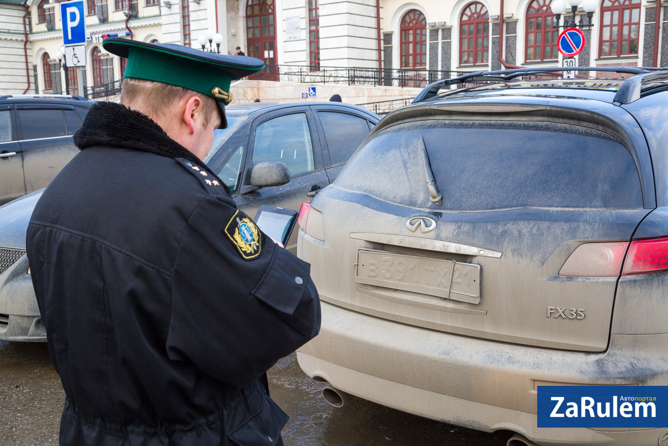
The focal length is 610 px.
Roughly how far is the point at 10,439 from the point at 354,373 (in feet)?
6.52

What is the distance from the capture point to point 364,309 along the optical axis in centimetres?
280

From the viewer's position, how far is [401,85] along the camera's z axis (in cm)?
2941

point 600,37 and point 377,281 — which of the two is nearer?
point 377,281

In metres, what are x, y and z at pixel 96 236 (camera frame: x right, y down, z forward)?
(-0.53, 0.03, 1.35)

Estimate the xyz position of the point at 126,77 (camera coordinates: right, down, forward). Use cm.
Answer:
(-51, -36, 150)

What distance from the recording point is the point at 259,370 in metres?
1.45

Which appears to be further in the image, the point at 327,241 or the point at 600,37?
the point at 600,37

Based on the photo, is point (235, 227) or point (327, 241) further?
point (327, 241)

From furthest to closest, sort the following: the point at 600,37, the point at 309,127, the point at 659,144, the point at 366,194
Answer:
the point at 600,37 → the point at 309,127 → the point at 366,194 → the point at 659,144

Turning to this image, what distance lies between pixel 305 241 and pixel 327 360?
0.64 metres

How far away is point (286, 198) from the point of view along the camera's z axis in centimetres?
480

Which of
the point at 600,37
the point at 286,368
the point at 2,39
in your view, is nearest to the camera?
the point at 286,368

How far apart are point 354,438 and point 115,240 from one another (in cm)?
219

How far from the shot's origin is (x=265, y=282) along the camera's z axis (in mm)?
1371

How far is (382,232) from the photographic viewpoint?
2.70 meters

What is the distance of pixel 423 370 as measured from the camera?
2.49m

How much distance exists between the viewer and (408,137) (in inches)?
118

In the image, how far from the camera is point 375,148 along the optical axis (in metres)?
3.16

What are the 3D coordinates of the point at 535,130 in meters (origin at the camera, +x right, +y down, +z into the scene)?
(0.87, -0.40, 2.66)

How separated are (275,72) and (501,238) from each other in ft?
102

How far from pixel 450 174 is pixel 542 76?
3.45 metres

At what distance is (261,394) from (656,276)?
59.7 inches
